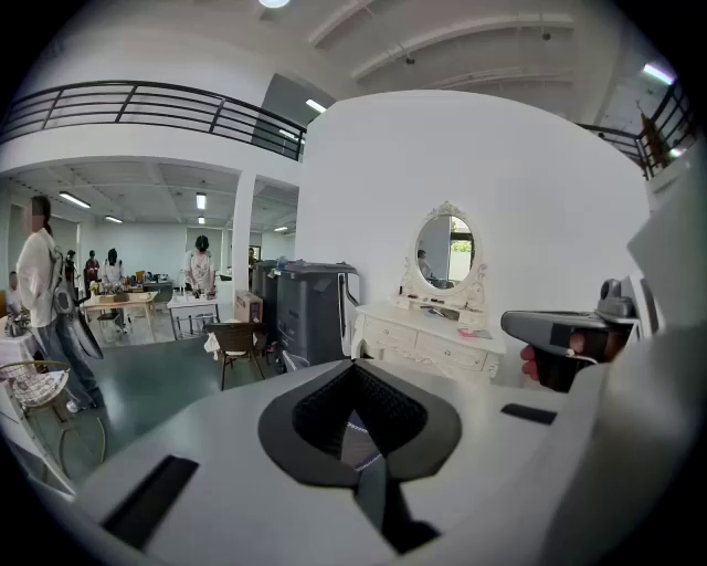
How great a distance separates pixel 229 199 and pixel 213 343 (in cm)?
317.5

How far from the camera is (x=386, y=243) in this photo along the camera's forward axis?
1.488 meters

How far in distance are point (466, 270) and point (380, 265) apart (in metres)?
0.740

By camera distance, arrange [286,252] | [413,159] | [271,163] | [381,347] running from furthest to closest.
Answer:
1. [286,252]
2. [271,163]
3. [413,159]
4. [381,347]

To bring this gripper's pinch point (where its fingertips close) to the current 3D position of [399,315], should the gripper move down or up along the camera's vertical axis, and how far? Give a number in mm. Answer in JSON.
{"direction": "down", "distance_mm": 190}

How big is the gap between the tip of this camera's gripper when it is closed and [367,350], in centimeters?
177.1

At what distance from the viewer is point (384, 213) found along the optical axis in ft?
4.819

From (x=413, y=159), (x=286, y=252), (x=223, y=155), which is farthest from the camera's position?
(x=286, y=252)

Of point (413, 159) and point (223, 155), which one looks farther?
point (223, 155)

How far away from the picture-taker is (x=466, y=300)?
1.068 meters

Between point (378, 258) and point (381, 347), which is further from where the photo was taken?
point (378, 258)

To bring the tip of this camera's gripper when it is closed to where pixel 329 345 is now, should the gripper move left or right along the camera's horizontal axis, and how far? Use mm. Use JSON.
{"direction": "left", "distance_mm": 190}

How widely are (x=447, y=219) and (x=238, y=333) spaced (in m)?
1.730

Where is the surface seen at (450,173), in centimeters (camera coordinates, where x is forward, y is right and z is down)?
(105.0, 75.3, -83.1)

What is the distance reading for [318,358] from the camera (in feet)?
3.992

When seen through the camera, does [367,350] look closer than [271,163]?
Yes

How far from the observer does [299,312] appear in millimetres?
1144

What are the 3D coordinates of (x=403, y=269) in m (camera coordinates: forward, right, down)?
(1.390, 0.438, -0.098)

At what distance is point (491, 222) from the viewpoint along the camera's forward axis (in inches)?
36.06

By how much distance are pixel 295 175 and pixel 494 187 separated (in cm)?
267.6

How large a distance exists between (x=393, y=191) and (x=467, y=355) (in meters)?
1.387

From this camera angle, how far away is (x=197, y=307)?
176.2cm

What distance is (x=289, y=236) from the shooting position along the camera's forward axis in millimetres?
5226

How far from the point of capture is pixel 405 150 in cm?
126.3

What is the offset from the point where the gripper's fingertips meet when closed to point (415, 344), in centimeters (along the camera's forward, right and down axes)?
(83.7, 37.9, 33.7)

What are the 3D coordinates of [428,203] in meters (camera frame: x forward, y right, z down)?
(1.200, 0.604, -0.613)

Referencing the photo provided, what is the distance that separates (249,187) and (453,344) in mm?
2806
